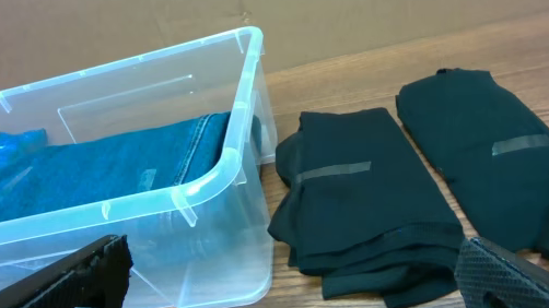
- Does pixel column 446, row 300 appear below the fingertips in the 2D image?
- Yes.
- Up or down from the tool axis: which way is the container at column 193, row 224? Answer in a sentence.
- To aim directly at the container at column 193, row 224, the end effector must shift, in its own frame, down.
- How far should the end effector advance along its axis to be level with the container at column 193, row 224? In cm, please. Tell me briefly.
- Roughly 9.0 centimetres ahead of the tips.
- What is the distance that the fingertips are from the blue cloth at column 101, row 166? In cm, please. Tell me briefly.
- Around 32.1 centimetres to the blue cloth at column 101, row 166.
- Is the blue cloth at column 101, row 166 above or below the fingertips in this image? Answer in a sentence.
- The blue cloth at column 101, row 166 appears above the fingertips in the image.
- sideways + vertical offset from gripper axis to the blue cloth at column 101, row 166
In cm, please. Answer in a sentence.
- Shift 19.3 centimetres to the left and 11.2 centimetres down.
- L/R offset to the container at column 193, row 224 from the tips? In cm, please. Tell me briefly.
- Should be 5.8 centimetres to the left.
